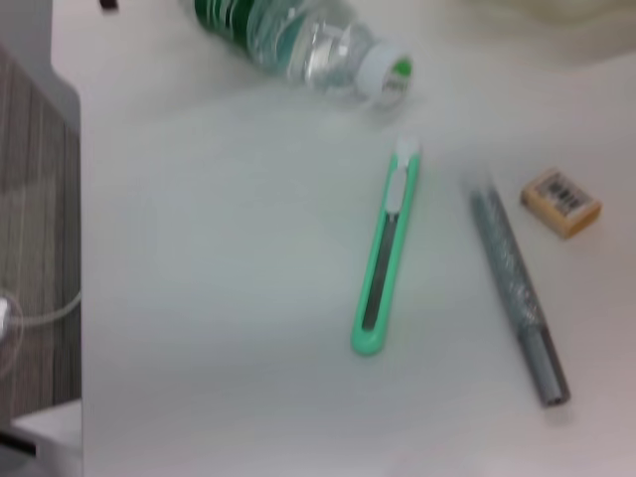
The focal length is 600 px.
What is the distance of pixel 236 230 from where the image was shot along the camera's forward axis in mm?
344

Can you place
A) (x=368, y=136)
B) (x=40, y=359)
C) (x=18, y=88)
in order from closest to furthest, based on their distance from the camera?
(x=368, y=136) < (x=40, y=359) < (x=18, y=88)

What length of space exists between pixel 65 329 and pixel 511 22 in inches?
46.05

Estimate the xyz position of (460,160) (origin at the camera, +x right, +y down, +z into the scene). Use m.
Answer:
(0.076, -0.044, 0.338)

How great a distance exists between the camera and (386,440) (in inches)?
10.42

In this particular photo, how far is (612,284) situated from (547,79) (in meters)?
0.14

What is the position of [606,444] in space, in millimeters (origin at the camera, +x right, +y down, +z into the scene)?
(114, 83, 246)

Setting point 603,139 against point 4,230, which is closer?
point 603,139

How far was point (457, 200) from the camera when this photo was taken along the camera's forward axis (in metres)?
0.32

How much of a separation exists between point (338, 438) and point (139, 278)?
14.6 centimetres

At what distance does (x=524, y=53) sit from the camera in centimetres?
37.2

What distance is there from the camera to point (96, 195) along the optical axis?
0.38 metres

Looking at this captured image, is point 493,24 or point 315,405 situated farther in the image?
point 493,24

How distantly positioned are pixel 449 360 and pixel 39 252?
4.440 ft

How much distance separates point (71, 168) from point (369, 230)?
140.4cm

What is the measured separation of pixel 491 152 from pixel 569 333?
112mm

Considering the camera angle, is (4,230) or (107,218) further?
(4,230)

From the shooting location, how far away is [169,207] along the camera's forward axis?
1.193 feet

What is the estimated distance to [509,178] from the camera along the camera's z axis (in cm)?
32.5

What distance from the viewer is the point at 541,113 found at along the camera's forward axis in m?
0.34

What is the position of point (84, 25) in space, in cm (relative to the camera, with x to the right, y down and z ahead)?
(-19.2, -17.2, 48.7)

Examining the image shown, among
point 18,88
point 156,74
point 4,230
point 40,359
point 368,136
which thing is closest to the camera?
point 368,136

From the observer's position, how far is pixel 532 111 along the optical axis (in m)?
0.35
